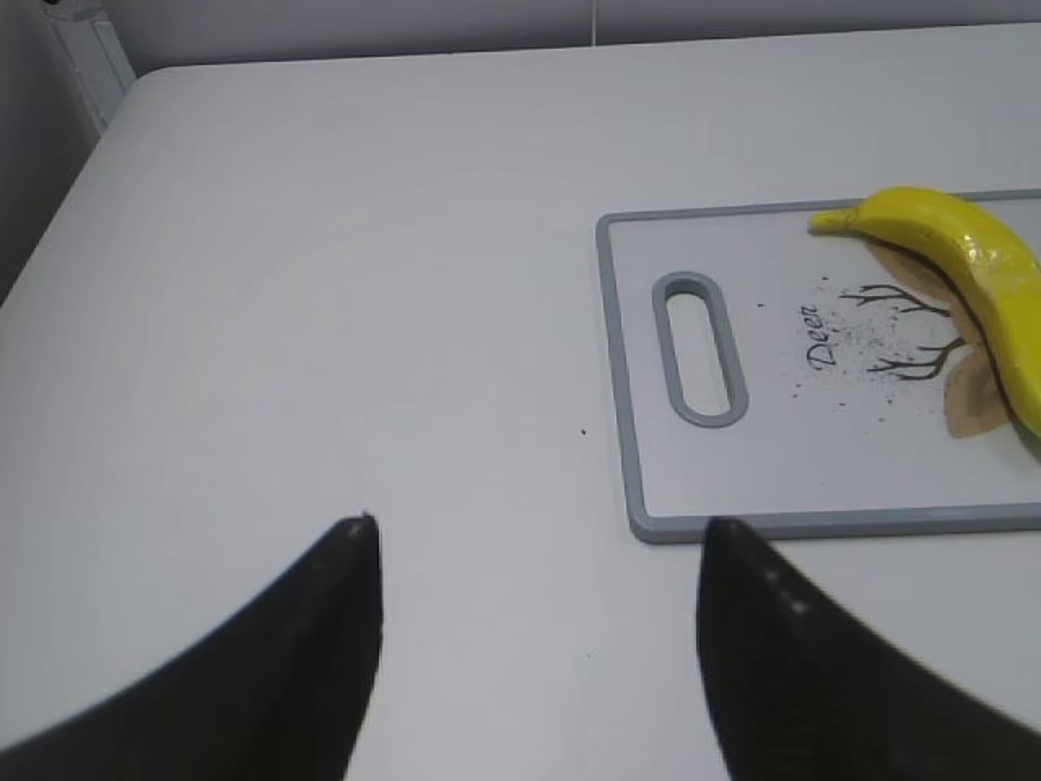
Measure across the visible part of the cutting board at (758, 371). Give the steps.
Actual size ≈ 19.2 cm
Opposite edges: (613, 378), (988, 362)
Size in the image = √((988 - 613)² + (378 - 362)²) = 375 px
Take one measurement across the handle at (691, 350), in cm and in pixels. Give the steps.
Actual size ≈ 4.0 cm
Opposite edges: (662, 358), (733, 341)
Size in the image = √((733 - 662)² + (358 - 341)²) = 73 px
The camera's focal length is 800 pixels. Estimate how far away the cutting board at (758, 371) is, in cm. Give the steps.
Distance = focal length · actual size / size in the image = 800 · 19.2 / 375 = 41.0 cm
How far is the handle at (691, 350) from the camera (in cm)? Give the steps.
Distance = focal length · actual size / size in the image = 800 · 4.0 / 73 = 43.8 cm
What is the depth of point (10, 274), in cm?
57.7
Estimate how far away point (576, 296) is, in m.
0.468
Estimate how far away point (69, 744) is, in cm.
6.6
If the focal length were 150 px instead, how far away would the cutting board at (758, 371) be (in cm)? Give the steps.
Distance = focal length · actual size / size in the image = 150 · 19.2 / 375 = 7.7 cm
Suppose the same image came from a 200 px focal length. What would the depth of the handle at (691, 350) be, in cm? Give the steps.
Distance = focal length · actual size / size in the image = 200 · 4.0 / 73 = 11.0 cm
